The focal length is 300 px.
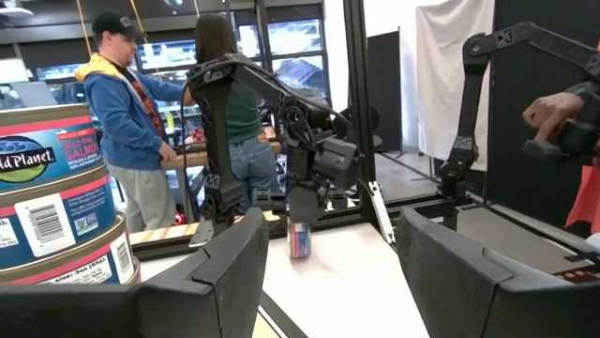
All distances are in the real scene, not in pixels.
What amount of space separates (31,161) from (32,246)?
48 mm

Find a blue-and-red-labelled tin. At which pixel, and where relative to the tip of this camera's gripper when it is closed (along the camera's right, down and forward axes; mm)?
(299, 240), offset (-17, 125, 529)

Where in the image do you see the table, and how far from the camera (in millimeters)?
(330, 293), 541 millimeters

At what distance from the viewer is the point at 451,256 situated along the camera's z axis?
71 millimetres

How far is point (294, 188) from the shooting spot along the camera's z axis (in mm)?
524

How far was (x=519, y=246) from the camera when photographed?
220.3 centimetres

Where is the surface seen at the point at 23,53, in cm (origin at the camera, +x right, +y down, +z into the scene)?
(-343.6, -145.3, 370.0)

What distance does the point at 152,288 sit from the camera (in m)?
0.039

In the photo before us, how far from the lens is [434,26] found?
3.015 meters

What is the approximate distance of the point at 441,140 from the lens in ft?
11.059

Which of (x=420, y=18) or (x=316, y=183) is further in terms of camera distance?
(x=420, y=18)

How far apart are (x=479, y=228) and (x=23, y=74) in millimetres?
5353

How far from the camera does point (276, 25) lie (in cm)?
433.3

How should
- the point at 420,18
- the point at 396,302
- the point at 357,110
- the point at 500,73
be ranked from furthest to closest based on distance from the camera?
the point at 420,18 > the point at 500,73 > the point at 357,110 > the point at 396,302

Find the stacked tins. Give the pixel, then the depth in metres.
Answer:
(56, 207), 0.173 metres

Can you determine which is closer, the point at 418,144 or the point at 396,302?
the point at 396,302

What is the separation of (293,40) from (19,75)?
351.4cm

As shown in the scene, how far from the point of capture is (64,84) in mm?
3824

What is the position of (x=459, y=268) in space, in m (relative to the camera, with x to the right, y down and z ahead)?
(0.035, 0.022, 0.068)

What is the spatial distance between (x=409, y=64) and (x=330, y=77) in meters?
1.234
